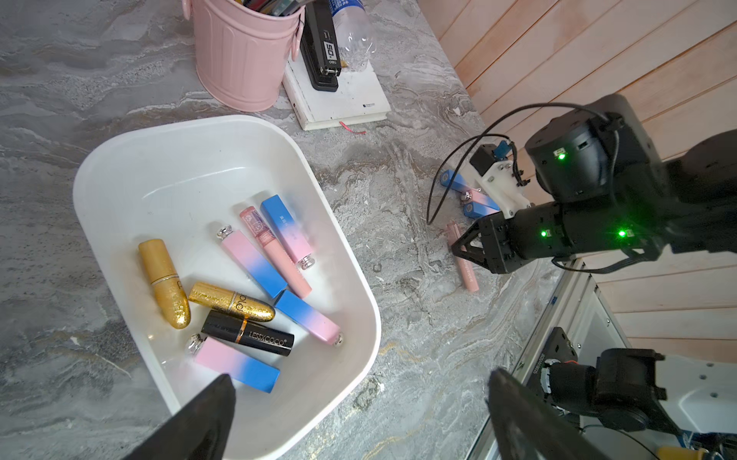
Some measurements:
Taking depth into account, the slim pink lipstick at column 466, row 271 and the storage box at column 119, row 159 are 41 centimeters apart.
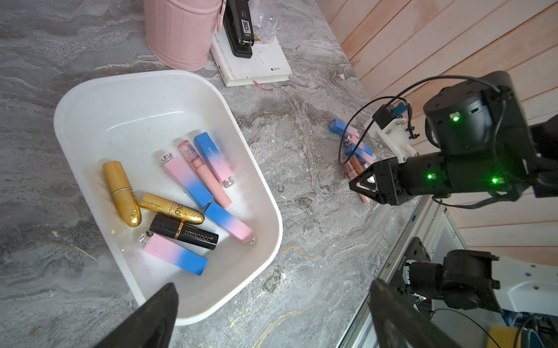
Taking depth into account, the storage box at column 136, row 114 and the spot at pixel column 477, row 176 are 42 centimeters apart.
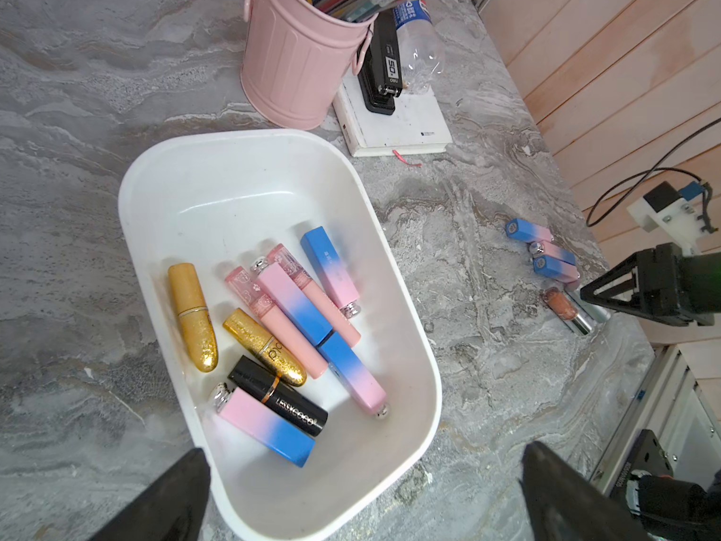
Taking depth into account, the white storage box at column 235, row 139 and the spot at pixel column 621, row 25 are 63 centimeters apart.
